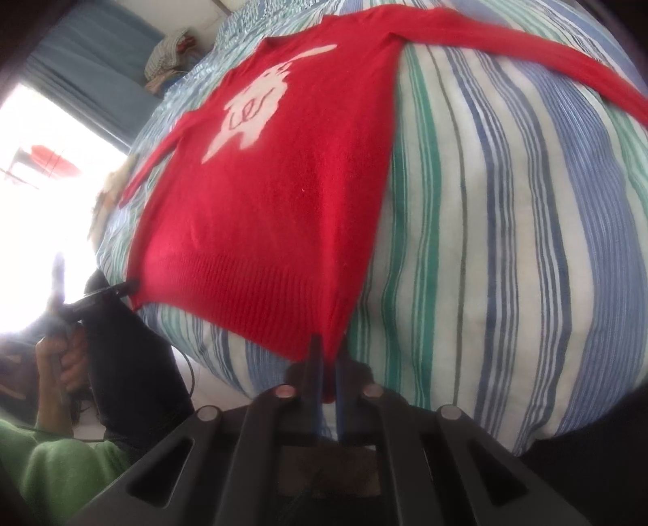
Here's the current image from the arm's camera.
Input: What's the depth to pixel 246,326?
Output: 15.6 cm
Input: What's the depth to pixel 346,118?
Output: 15.2 cm
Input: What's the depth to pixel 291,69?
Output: 22.7 cm
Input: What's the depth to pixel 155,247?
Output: 24.6 cm
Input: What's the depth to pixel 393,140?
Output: 13.7 cm
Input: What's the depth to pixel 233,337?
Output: 16.7 cm
